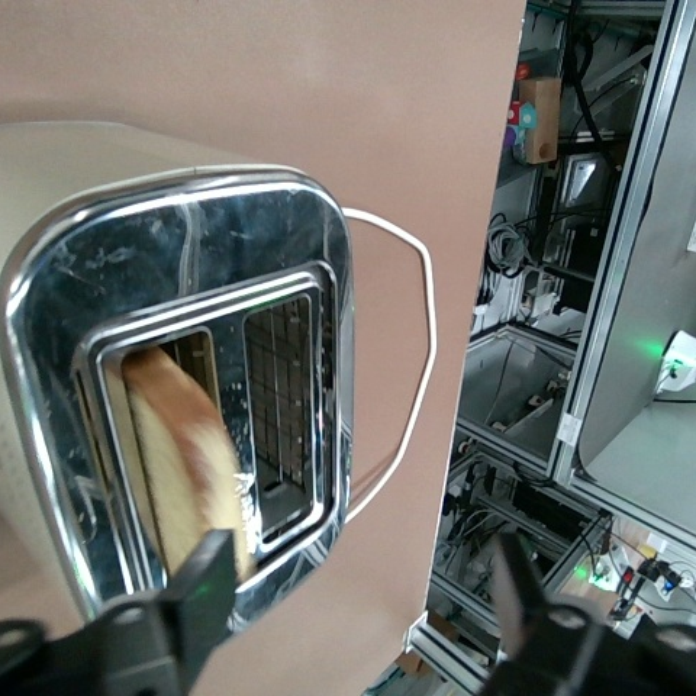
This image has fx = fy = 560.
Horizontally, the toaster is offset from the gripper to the left.
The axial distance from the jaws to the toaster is 3.1 cm.
